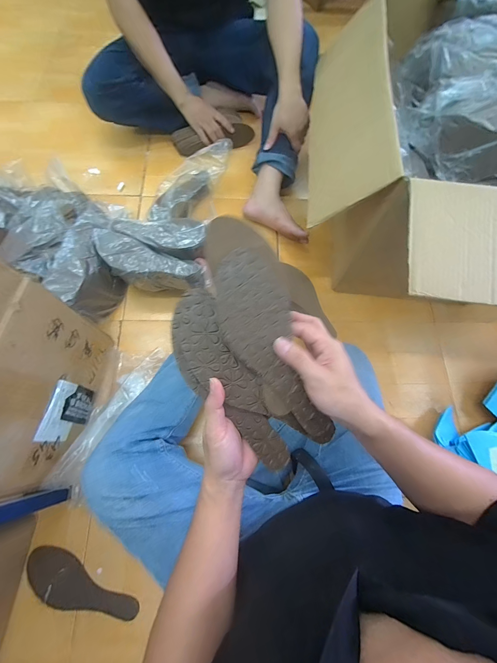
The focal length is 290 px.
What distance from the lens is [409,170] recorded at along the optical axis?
58.3cm

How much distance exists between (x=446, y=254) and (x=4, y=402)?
664mm

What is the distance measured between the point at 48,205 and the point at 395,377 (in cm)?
95.0

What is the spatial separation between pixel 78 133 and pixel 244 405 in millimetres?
1115

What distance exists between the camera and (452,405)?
683 mm

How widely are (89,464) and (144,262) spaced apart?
0.403 meters

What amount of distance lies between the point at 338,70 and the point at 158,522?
0.950m

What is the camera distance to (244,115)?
93.3 cm

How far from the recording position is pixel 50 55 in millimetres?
1067

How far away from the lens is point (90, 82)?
75.1cm

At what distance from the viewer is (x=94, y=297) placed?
2.180 feet

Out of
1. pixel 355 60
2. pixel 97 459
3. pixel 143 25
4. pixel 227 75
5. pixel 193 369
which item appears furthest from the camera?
pixel 227 75

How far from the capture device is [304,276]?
672mm

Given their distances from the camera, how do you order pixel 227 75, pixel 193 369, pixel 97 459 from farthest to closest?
1. pixel 227 75
2. pixel 97 459
3. pixel 193 369

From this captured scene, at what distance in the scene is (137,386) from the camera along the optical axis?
23.81 inches

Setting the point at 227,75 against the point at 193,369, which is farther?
the point at 227,75

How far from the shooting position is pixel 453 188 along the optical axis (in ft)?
1.422

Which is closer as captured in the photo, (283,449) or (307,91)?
(283,449)

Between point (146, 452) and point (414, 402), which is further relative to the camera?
point (414, 402)

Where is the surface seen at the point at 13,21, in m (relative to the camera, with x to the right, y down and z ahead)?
(-0.926, -1.222, 1.145)

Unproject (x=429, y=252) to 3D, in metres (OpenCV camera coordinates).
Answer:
(0.262, -0.114, 0.419)

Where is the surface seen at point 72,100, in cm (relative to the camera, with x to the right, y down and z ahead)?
(-60.4, -79.0, 99.4)

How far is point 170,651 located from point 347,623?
0.193 m
